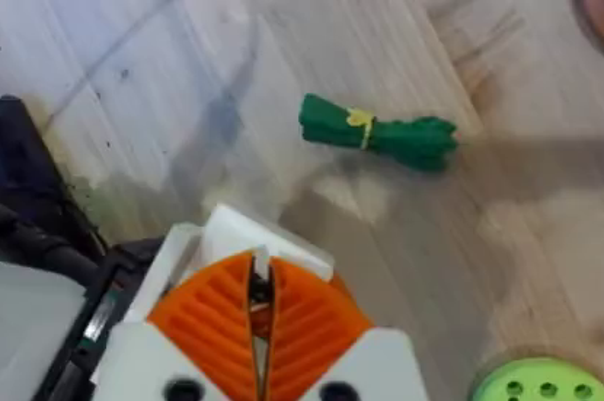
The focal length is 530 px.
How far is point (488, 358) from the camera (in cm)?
33.6
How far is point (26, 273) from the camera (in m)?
0.195
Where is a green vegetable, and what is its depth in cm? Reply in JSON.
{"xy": [379, 130], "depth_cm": 31.7}
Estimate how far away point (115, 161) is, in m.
0.397
